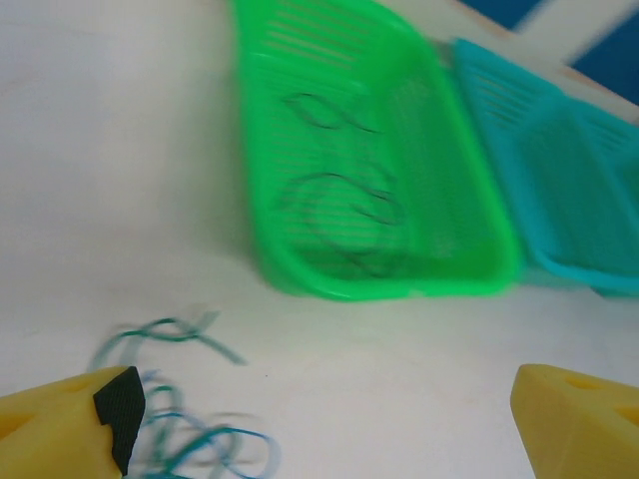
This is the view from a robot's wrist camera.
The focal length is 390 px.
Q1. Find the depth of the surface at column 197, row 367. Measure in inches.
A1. 11 inches

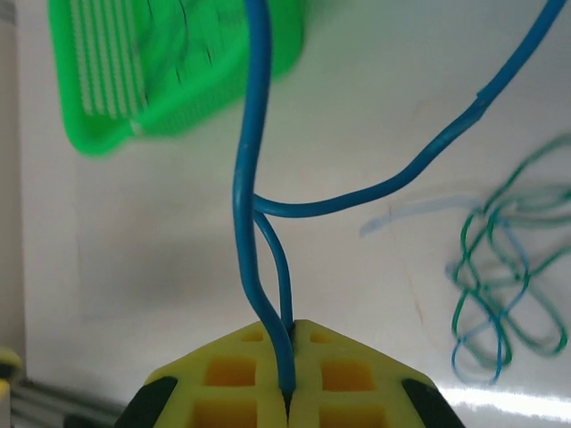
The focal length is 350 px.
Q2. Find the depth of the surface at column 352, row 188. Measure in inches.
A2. 11 inches

